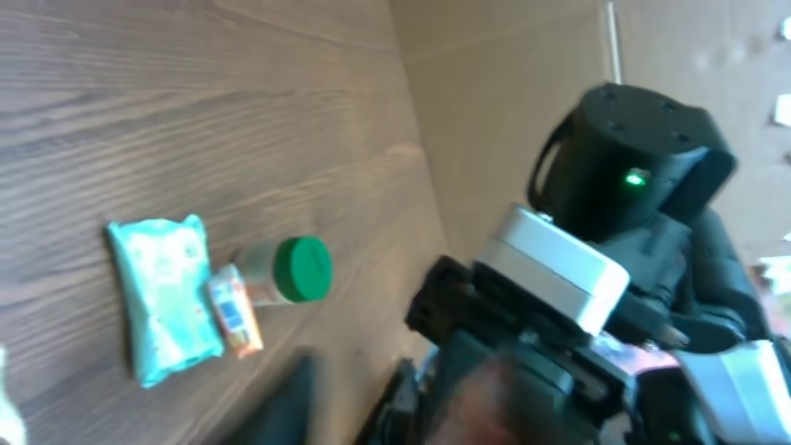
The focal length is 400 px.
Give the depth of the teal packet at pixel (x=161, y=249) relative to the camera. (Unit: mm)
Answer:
Depth: 329 millimetres.
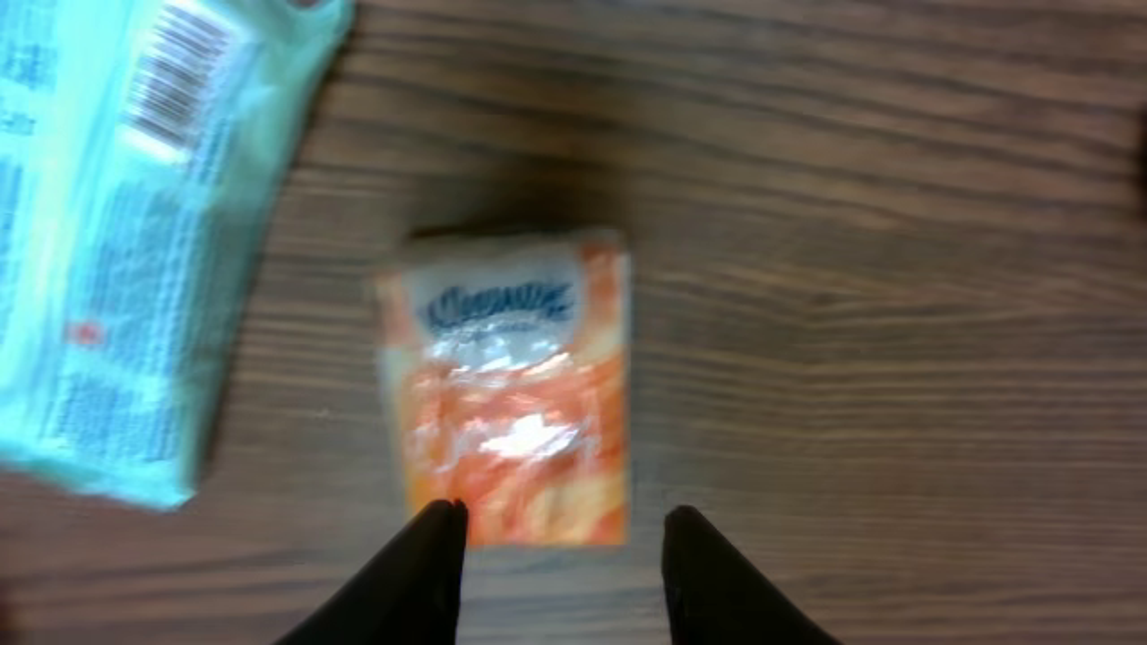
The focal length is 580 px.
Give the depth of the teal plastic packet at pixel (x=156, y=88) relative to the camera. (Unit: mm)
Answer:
Depth: 106 millimetres.
